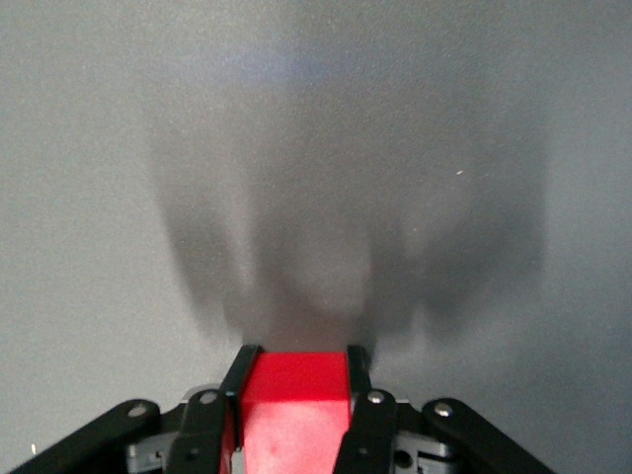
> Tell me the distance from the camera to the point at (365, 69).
Around 5.0 inches.
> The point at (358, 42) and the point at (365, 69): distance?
Around 0.3 inches.
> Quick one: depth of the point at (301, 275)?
Around 5.6 inches.
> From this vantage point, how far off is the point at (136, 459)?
Around 4.1 inches.
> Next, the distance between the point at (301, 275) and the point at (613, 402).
Around 5.4 inches.
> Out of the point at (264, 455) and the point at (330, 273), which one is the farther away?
The point at (330, 273).
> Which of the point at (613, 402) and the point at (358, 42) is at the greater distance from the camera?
The point at (613, 402).
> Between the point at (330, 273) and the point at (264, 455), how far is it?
Around 2.5 inches.
